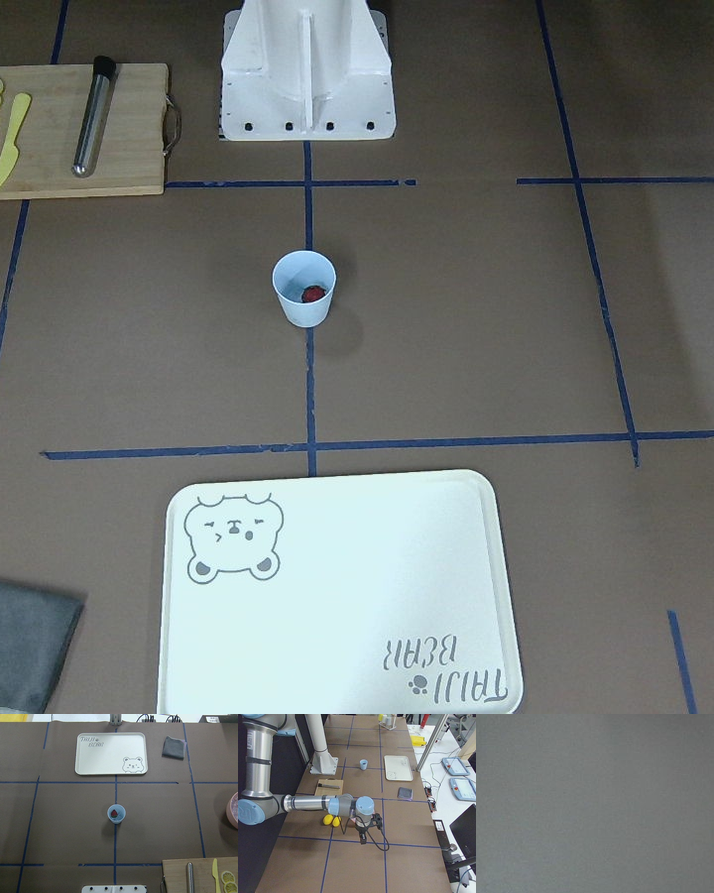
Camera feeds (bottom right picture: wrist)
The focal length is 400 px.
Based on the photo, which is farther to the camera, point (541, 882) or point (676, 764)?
point (541, 882)

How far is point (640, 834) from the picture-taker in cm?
35.4

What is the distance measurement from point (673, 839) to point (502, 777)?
157mm

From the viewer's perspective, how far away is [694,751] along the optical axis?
334 millimetres

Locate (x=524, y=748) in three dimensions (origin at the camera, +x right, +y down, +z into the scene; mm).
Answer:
(-60, -47, 354)

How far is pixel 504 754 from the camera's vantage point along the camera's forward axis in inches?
14.08

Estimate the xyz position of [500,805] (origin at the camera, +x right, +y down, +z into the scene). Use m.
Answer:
(-0.081, 0.001, 0.366)

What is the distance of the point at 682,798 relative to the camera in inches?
13.49

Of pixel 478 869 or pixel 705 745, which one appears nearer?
pixel 705 745

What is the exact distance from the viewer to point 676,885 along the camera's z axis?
0.36 metres

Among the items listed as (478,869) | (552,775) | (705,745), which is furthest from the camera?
(478,869)

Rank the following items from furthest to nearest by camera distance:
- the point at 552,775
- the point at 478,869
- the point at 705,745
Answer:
the point at 478,869 > the point at 552,775 > the point at 705,745

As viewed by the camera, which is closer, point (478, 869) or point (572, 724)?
point (572, 724)

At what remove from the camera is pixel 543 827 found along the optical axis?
14.36 inches

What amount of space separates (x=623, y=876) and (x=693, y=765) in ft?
0.38

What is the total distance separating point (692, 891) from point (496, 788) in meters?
0.19

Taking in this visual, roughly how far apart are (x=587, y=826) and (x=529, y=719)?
104 millimetres

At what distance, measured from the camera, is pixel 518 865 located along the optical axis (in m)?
0.37

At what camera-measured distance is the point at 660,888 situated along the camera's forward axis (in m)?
0.36

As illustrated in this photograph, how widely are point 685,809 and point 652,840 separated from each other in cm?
3.9

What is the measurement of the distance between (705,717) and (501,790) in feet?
0.61

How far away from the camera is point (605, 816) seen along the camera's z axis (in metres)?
0.35

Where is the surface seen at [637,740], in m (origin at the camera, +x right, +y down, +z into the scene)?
(0.036, -0.053, 0.339)
